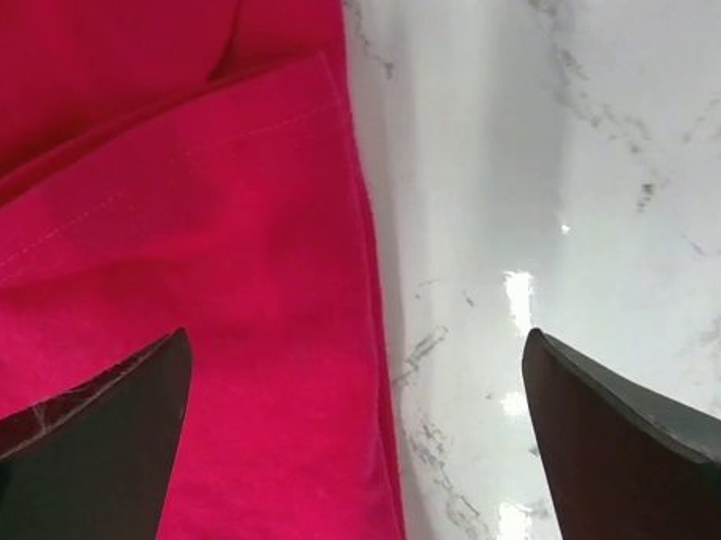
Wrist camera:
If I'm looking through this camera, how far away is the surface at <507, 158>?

18.4 cm

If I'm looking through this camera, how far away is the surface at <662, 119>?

17.5 cm

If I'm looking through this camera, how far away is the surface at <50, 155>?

17.7 cm

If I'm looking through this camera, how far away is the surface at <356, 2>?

17.3 cm

